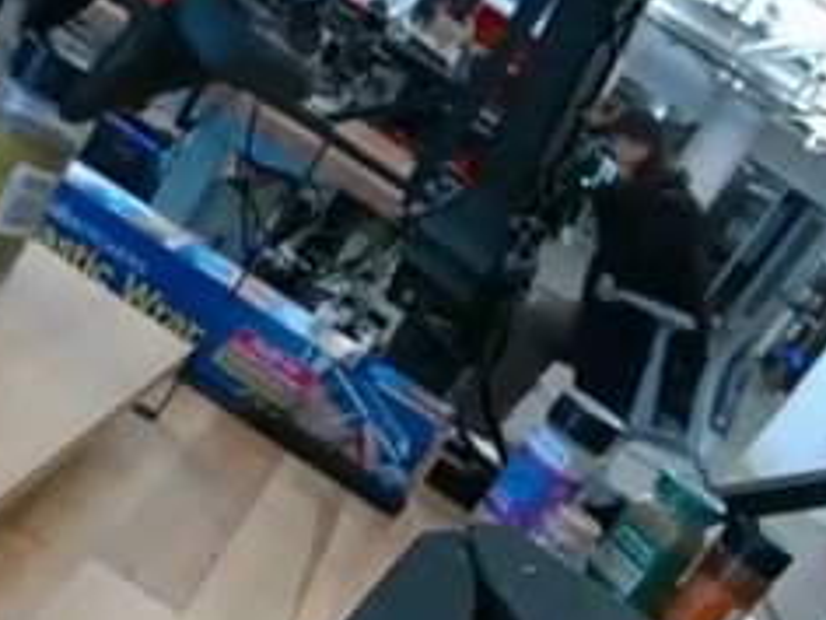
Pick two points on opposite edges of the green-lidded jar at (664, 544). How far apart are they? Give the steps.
Actual span ≈ 4.9 cm
Opposite edges: (621, 515), (690, 562)
Apparent span = √((690 - 621)² + (562 - 515)²) = 83 px
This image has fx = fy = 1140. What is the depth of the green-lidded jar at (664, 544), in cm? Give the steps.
Distance from the camera = focal length × actual span / apparent span = 1140 × 4.9 / 83 = 67.3 cm
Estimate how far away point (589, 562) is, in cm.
68.7
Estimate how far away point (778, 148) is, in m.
3.616
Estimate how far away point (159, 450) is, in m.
0.552
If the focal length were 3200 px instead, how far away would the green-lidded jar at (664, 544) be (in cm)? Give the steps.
Distance from the camera = focal length × actual span / apparent span = 3200 × 4.9 / 83 = 188.9 cm
